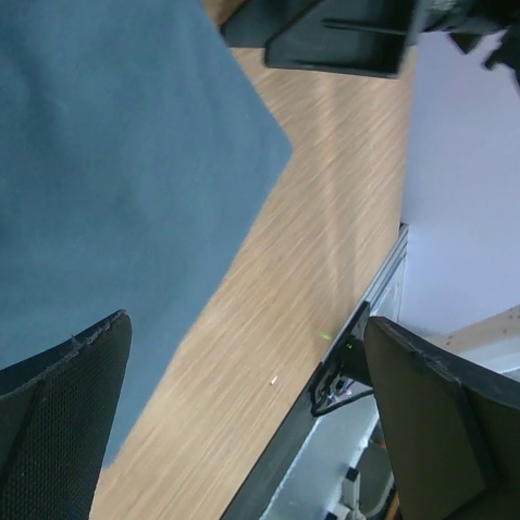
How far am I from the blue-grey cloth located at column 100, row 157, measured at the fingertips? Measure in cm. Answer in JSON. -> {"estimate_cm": 8.9}
